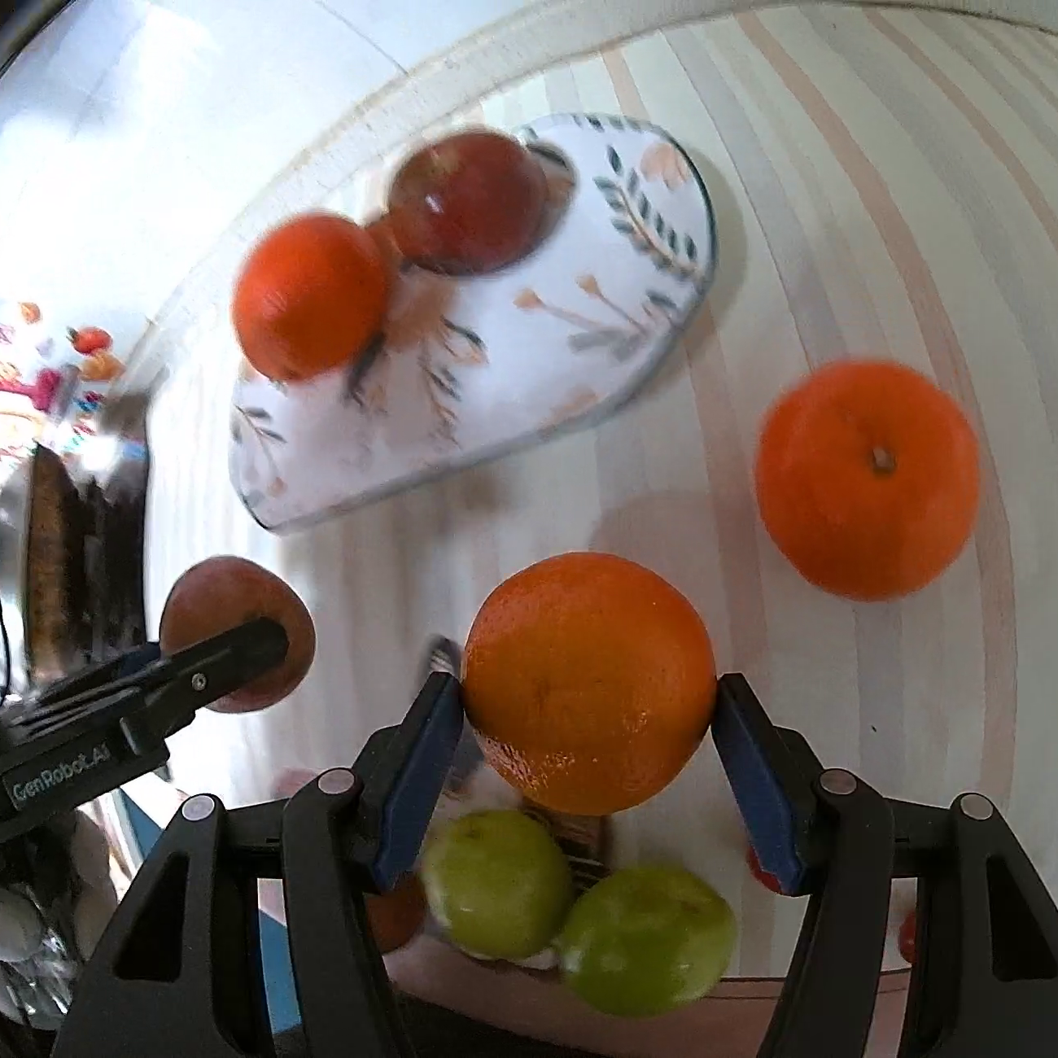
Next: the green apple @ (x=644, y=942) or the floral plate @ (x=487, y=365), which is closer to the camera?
The green apple.
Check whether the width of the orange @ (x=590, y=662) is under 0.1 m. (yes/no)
Yes.
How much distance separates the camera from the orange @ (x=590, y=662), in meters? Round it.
0.10 m.
